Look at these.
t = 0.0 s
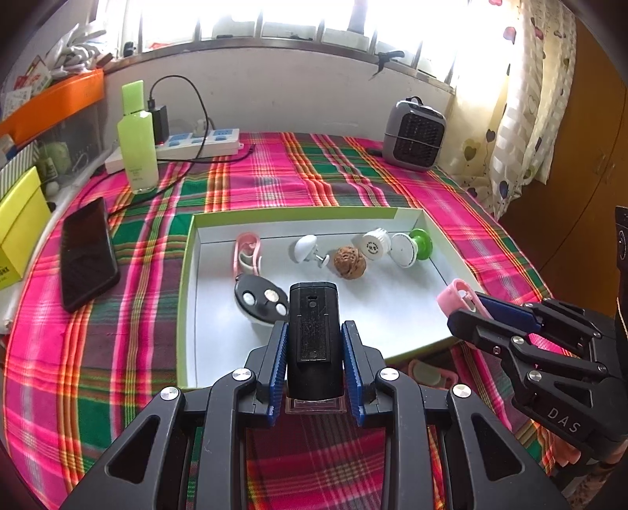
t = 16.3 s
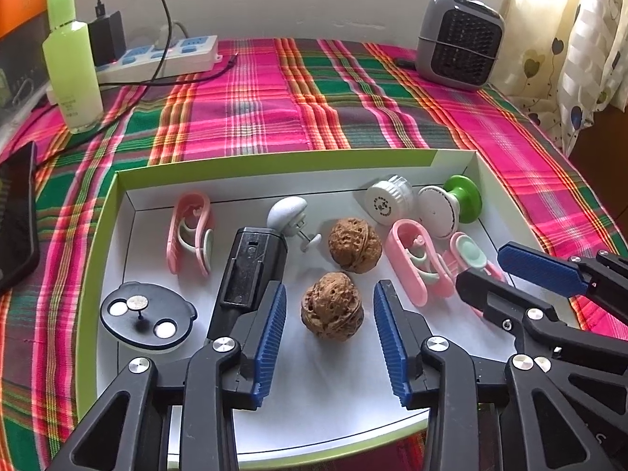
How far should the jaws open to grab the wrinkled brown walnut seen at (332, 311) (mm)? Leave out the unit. 28
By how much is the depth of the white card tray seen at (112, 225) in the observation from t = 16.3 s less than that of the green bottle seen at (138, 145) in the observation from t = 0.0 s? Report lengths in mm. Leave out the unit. 89
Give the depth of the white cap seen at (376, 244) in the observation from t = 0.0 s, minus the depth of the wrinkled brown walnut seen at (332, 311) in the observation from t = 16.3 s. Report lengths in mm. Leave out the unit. 105
